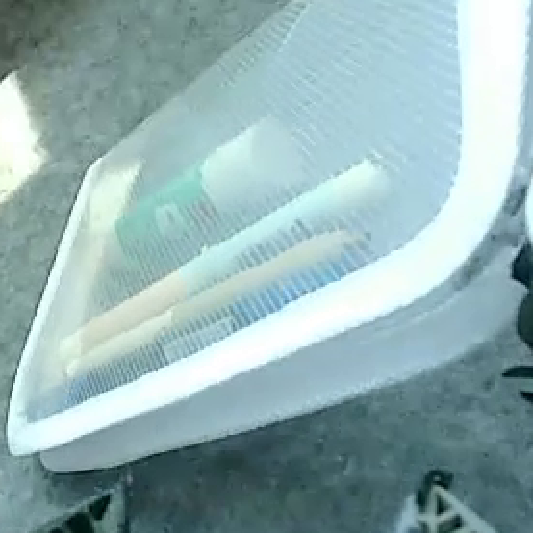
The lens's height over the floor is 25 centimetres.
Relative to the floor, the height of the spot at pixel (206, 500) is 0 centimetres.
